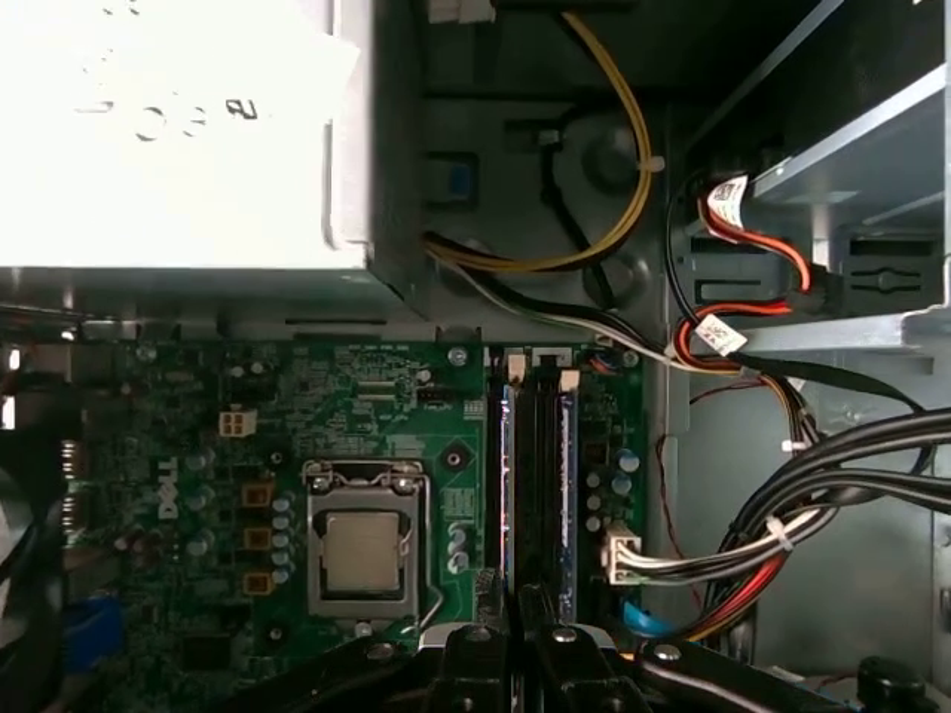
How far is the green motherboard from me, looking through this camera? 0.247 m
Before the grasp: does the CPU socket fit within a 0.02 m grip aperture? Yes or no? no
